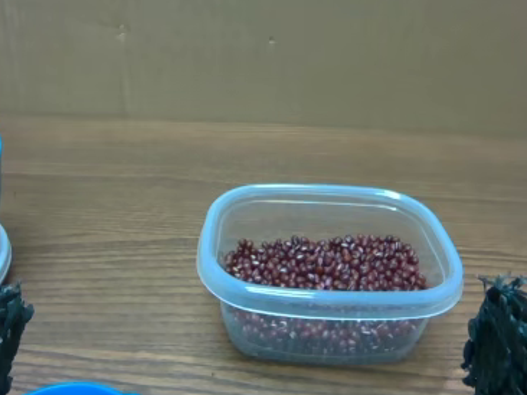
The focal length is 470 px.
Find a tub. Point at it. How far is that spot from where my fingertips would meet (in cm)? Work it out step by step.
Where the fingertips would meet: pixel (252, 309), depth ≈ 9.5 cm
Tub: pixel (330, 312), depth ≈ 25.0 cm
Forward = object depth - fingertip depth = 25.0 - 9.5 = 15.5 cm
Right of the fingertips ≈ 4.1 cm
Down from the fingertips ≈ 5.9 cm
Straight-line distance = √(forward² + right² + down²) = √(15.5² + 4.1² + 5.9²) = 17.1 cm
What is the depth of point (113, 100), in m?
0.63
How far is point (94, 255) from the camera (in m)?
0.38
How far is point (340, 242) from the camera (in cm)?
35.1
